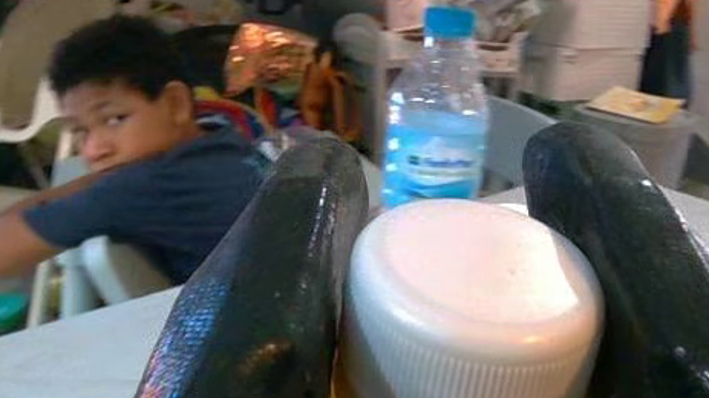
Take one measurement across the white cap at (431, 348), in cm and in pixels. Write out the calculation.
Actual size ≈ 2.6 cm
Opposite edges: (340, 342), (594, 359)
Apparent size = √((594 - 340)² + (359 - 342)²) = 255 px
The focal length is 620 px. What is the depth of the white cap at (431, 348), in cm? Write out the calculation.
Depth = focal length · actual size / apparent size = 620 · 2.6 / 255 = 6.3 cm
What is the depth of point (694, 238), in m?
0.067
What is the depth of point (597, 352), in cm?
6.5
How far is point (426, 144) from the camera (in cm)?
35.4
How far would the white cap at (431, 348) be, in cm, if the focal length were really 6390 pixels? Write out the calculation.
Depth = focal length · actual size / apparent size = 6390 · 2.6 / 255 = 65.2 cm
